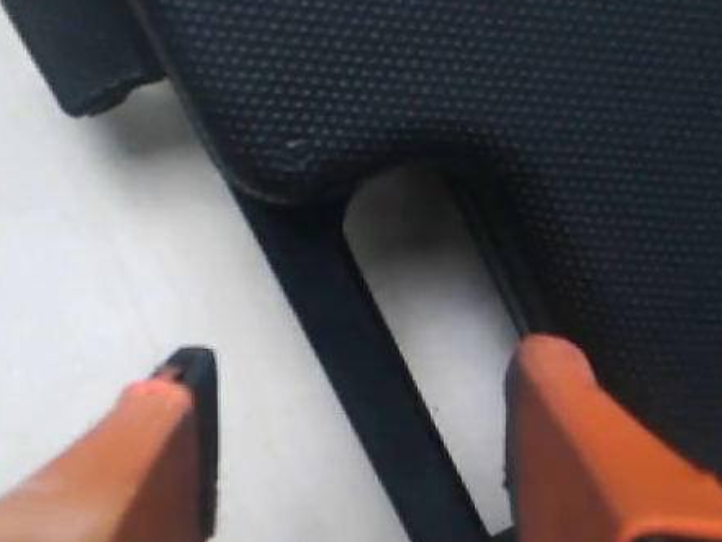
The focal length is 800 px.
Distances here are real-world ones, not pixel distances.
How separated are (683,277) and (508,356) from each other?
0.06 m

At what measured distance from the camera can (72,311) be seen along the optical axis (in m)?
0.17

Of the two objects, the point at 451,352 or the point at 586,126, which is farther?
the point at 451,352

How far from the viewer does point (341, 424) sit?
179 millimetres

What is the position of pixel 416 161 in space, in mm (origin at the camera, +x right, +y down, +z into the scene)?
(8, -16, 115)

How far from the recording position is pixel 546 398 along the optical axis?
100 millimetres

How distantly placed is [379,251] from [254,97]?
66mm

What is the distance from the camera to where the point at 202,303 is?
0.17m

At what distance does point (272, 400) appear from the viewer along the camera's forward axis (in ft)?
0.58

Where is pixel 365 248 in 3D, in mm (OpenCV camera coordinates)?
(1, -5, 169)

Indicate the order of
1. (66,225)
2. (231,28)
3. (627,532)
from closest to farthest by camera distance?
(627,532), (231,28), (66,225)

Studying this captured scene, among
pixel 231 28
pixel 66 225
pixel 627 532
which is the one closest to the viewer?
pixel 627 532

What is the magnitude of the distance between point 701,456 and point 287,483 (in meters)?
0.09

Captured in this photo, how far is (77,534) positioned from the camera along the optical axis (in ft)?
0.24

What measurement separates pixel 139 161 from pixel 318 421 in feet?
0.22

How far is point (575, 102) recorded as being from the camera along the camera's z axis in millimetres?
119

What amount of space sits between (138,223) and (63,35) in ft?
0.14

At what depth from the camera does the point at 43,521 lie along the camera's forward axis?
0.07 meters

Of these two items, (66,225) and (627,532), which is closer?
(627,532)

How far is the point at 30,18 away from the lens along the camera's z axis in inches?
5.11

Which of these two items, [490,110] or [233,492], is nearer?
[490,110]

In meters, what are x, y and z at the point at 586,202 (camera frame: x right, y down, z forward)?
(0.034, -0.010, 0.122)

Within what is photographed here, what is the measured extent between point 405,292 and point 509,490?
5.9cm
